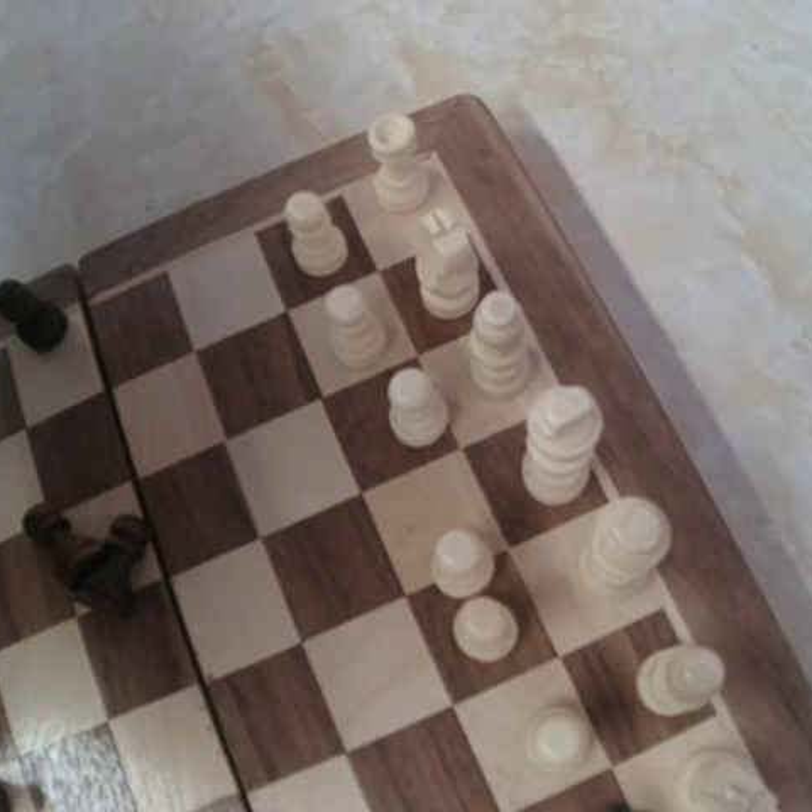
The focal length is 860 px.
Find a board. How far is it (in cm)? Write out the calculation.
Position in the image: (298, 523)
Opposite edges: (198, 659), (676, 440)
Apparent size = √((676 - 198)² + (659 - 440)²) = 526 px
Physical size ≈ 14.2 cm
Distance = focal length · physical size / apparent size = 860 · 14.2 / 526 = 23.2 cm
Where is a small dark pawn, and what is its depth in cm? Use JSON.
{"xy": [76, 554], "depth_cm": 21.8}
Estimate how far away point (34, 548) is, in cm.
23.6
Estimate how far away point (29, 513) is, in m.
0.227
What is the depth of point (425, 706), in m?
0.212
